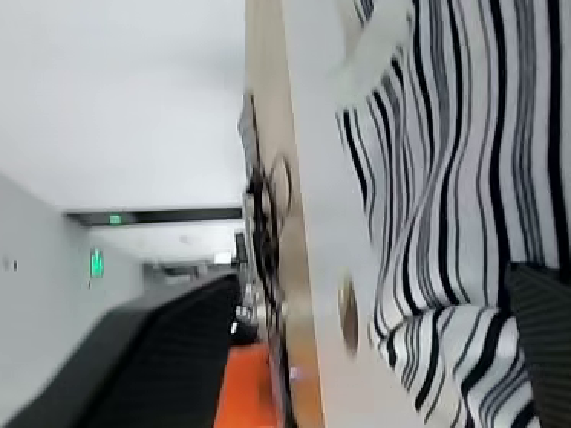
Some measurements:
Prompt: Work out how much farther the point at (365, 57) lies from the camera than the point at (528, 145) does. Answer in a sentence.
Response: I'd say 10.6 cm.

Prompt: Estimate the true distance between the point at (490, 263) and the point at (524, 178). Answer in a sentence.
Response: I'd say 2.6 cm.

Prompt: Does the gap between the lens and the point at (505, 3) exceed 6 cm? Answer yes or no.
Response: Yes

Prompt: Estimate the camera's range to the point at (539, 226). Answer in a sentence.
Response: I'd say 10.3 cm.

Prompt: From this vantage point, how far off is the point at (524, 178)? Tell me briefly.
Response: Estimated at 10.6 cm.

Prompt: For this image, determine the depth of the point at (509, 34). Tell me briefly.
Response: 11.3 cm from the camera.

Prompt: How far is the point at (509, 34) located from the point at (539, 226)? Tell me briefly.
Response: Estimated: 4.8 cm.

